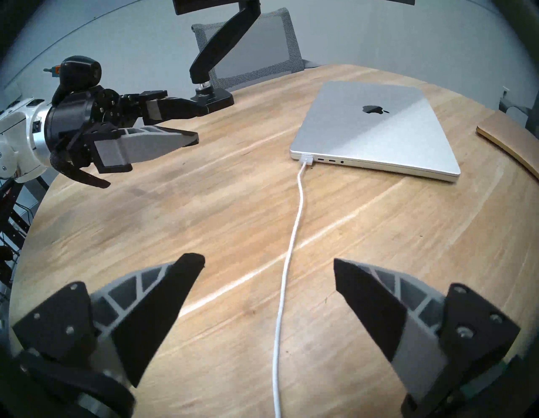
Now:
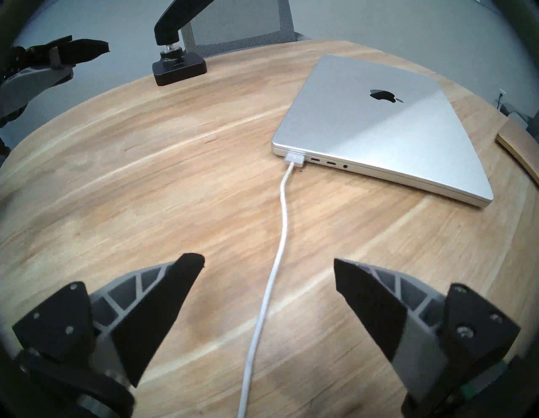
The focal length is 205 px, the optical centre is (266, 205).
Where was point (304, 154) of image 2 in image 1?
[312, 156]
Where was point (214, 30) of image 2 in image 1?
[232, 65]
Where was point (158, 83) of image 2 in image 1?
[196, 115]
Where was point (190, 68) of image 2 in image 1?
[221, 102]
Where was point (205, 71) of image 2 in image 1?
[232, 103]
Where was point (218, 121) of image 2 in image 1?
[248, 140]
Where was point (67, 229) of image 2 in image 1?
[145, 216]
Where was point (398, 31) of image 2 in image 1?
[401, 43]
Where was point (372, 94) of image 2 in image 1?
[364, 110]
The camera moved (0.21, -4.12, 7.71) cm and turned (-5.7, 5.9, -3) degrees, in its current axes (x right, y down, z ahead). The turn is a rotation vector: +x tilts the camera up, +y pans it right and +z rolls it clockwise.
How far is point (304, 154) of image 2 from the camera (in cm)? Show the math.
Same point in image 1: (312, 156)
Lens distortion: small
With the camera's turn undone = (312, 156) rotated by (5.7, -5.9, 3) degrees = (294, 137)
Parallax in y = 137 - 154 = -17 px
Pixels from centre = 137 - 205 = -68 px
Depth = (focal length * move down - pixels from centre * move ahead) / parallax = (205 * (-4.12) - (-68) * 7.71) / (-17) = (-844.6 - (-524.28)) / (-17) = -320.32 / (-17) = 18.8 cm
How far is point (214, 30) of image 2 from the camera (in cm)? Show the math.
Same point in image 1: (232, 65)
Lens distortion: too large to triangulate
Estimated depth ≈ 68.5 cm
